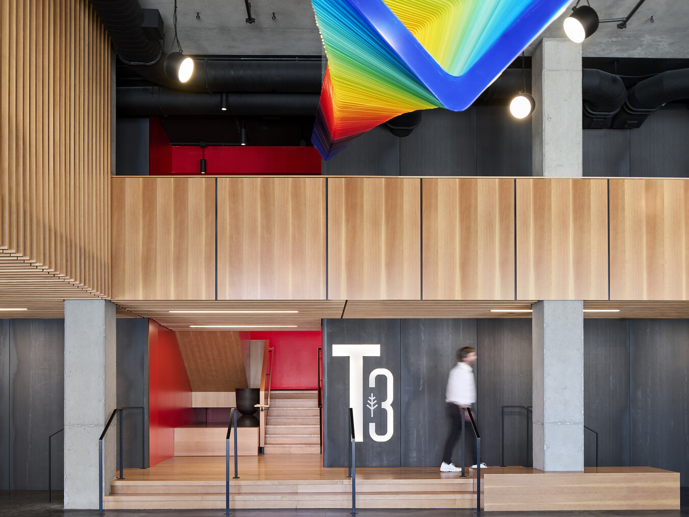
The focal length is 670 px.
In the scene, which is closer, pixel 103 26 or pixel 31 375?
pixel 103 26

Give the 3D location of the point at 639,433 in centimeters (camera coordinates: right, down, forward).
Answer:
(456, 271, 1044)

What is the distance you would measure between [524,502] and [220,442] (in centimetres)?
565

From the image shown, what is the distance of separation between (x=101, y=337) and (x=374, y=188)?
3.70m

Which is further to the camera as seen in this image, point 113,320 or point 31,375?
point 31,375

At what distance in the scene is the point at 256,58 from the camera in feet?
31.6

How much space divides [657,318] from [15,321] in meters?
9.97

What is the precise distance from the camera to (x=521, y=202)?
27.1 feet

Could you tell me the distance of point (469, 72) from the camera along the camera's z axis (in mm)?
3393

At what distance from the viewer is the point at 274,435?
12156 millimetres

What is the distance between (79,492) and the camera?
783 centimetres

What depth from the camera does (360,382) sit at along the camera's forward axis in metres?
10.1

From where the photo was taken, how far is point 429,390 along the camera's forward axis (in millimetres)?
10180

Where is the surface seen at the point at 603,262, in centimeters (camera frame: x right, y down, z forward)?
(317, 5, 824)

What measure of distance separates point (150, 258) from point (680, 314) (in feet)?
24.3

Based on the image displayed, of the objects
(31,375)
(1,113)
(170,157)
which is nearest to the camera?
(1,113)

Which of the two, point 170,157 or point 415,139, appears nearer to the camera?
point 415,139

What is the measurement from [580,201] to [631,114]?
2583 mm

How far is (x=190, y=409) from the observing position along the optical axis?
44.3 feet

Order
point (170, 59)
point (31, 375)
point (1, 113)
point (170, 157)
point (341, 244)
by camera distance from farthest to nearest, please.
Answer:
point (170, 157) > point (31, 375) > point (341, 244) > point (170, 59) > point (1, 113)

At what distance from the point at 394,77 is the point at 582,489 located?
593cm

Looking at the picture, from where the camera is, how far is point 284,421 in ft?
41.5

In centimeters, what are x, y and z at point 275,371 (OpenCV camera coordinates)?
(-149, 245, 1462)
